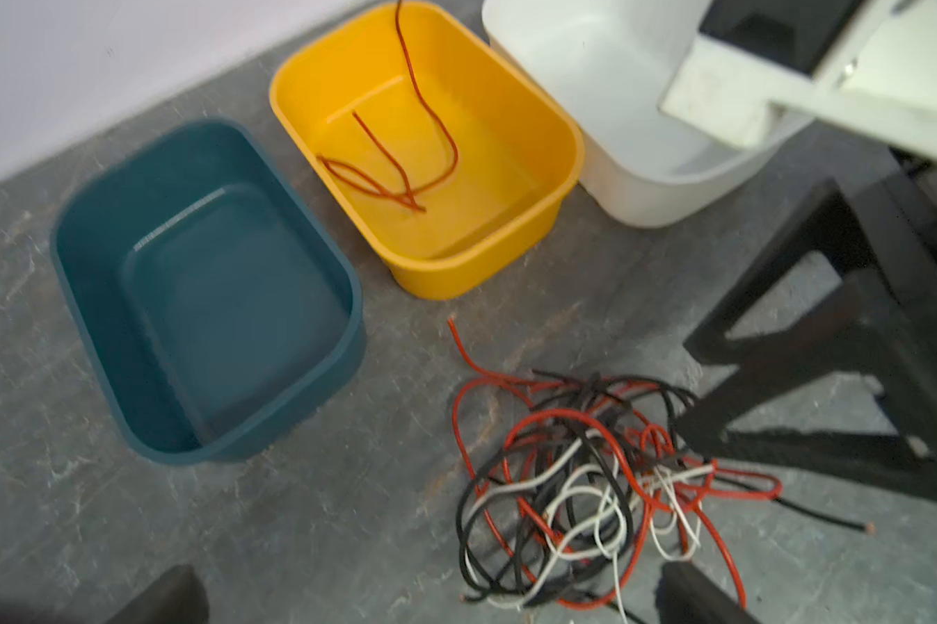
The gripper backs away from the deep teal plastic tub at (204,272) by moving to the right.
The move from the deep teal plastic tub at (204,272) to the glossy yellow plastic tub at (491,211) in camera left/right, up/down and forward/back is 24 centimeters right, 4 centimeters up and 1 centimeter back.
